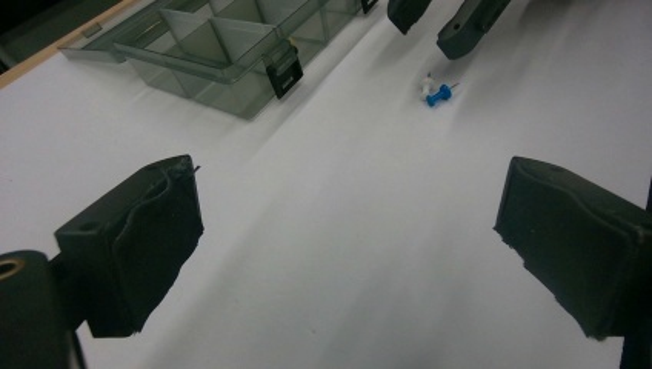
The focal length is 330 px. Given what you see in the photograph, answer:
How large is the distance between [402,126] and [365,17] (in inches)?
5.49

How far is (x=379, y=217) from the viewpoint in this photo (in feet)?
0.54

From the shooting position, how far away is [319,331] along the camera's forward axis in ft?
0.45

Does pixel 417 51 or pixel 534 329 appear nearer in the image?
pixel 534 329

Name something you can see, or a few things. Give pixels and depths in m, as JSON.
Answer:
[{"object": "white pushpin", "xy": [426, 83], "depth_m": 0.212}]

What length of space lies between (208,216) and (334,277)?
81 mm

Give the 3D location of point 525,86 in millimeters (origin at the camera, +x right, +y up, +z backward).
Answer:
(122, 59, -202)

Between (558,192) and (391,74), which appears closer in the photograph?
(558,192)

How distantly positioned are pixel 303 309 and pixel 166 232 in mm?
82

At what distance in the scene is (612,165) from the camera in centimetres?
15.8

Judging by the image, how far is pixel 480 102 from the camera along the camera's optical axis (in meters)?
0.20

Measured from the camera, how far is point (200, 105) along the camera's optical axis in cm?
25.1

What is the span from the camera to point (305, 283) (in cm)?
15.0

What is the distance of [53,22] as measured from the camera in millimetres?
1331

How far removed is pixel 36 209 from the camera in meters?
0.21

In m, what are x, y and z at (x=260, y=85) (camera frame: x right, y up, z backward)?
(-0.042, 0.065, -0.221)

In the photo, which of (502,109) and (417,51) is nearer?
(502,109)

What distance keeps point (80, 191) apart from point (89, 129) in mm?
69
